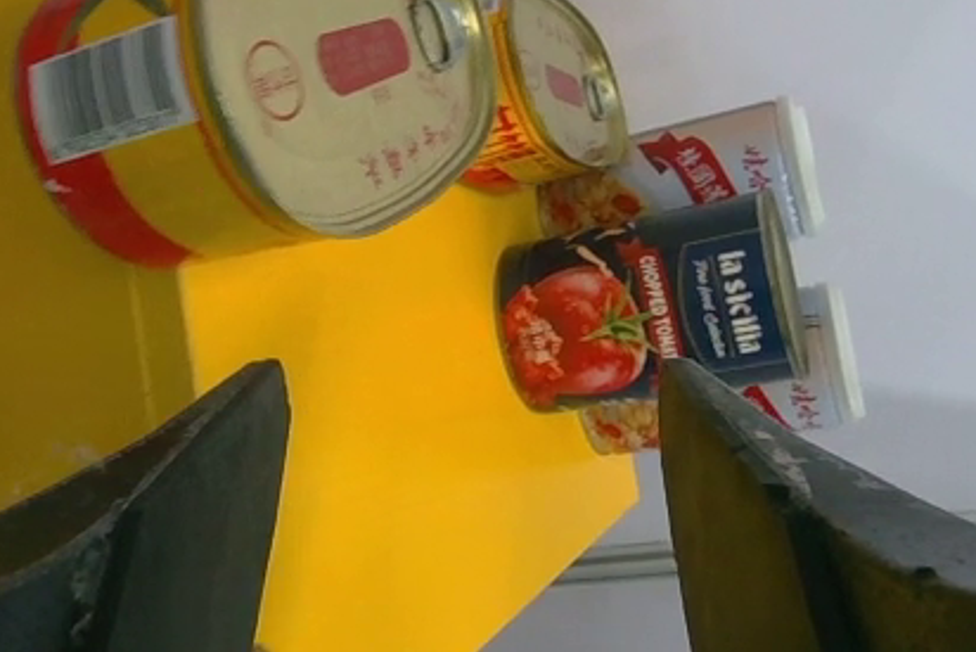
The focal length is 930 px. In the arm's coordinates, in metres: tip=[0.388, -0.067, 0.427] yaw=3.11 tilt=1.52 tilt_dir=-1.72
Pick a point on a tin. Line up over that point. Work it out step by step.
Tin: pixel (271, 79)
Spot straight below the gripper: (124, 447)
Gap right in the image: about -0.026 m (measured parallel to the ground, though from here the point appears right of the landing spot)
Gap up in the image: about 0.054 m
Image right, in the arm's axes = (cos(yaw), sin(yaw)) = (cos(3.11), sin(3.11)) = (-1.000, 0.032)
Image up, in the arm's axes = (-sin(yaw), cos(yaw)) = (-0.032, -1.000)
Move = gap right * image right + gap up * image up = -0.026 * (-1.000, 0.032) + 0.054 * (-0.032, -1.000) = (0.024, -0.055) m
Goal = tip + move = (0.388, -0.067) + (0.024, -0.055) = (0.412, -0.122) m
Length of the move = sqrt(0.024^2 + (-0.055)^2) = 0.060 m
Lined up already (within 0.02 m)? 0.060 >= 0.02, so no
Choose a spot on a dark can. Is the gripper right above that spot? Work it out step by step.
Dark can: pixel (598, 304)
Spot straight below the gripper: (124, 447)
Gap right in the image: about 0.170 m
Gap up in the image: about 0.107 m
Image right, in the arm's axes = (cos(yaw), sin(yaw)) = (cos(3.11), sin(3.11)) = (-1.000, 0.032)
Image up, in the arm's axes = (-sin(yaw), cos(yaw)) = (-0.032, -1.000)
Move = gap right * image right + gap up * image up = 0.170 * (-1.000, 0.032) + 0.107 * (-0.032, -1.000) = (-0.173, -0.102) m
Goal = tip + move = (0.388, -0.067) + (-0.173, -0.102) = (0.215, -0.169) m
Length of the move = sqrt((-0.173)^2 + (-0.102)^2) = 0.201 m
Lined up (within 0.02 m)? 0.201 >= 0.02, so no
